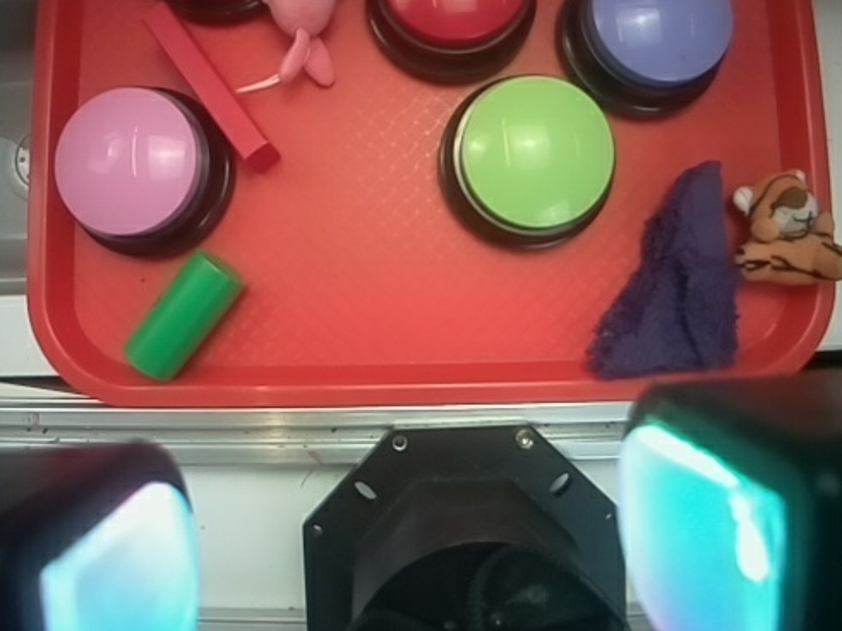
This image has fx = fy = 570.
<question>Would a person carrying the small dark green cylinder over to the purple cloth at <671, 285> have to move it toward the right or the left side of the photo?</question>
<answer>Right.</answer>
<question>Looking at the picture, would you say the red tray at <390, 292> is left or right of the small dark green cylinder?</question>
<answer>Right.</answer>
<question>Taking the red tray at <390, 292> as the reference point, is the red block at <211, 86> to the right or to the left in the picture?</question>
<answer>Left.</answer>
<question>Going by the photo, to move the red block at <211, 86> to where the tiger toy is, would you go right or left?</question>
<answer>Right.</answer>
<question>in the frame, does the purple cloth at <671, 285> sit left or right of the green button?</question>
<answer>Right.</answer>
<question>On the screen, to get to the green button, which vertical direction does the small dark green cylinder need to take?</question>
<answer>Up.</answer>
